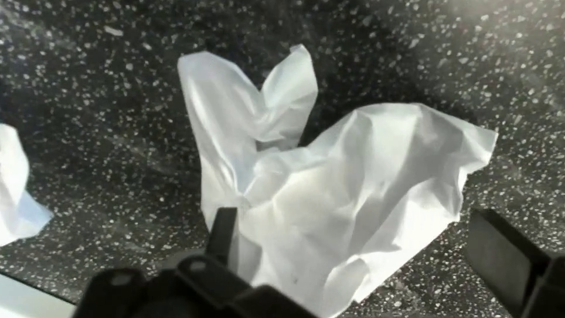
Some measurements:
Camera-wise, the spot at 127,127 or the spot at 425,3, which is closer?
The spot at 425,3.

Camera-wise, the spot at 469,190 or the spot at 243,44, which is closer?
The spot at 243,44.

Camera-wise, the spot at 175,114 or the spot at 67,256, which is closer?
The spot at 175,114.

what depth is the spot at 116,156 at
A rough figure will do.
8in.

